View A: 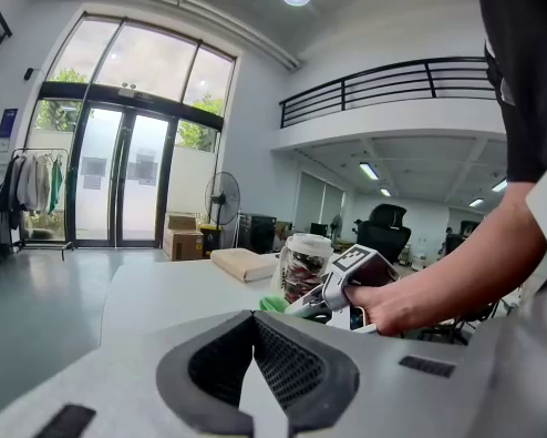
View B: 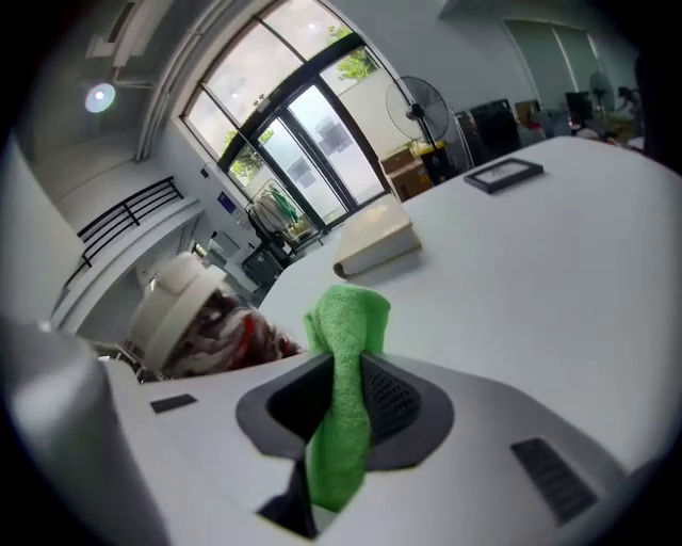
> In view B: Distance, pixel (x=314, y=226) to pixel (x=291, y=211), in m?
0.60 meters.
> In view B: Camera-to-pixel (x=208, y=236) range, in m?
3.40 meters.
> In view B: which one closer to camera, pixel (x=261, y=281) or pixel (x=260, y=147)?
Pixel (x=260, y=147).
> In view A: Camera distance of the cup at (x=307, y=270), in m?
0.29 meters.
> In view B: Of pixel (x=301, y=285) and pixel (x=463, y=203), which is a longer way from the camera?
Pixel (x=301, y=285).
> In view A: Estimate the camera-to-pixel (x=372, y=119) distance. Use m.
2.25 meters.
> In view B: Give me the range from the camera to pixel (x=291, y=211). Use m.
2.69 meters.
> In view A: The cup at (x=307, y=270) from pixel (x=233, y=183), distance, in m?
2.46 meters.
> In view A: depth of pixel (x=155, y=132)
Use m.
2.28 meters.
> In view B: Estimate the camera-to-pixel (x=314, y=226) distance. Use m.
3.16 meters.
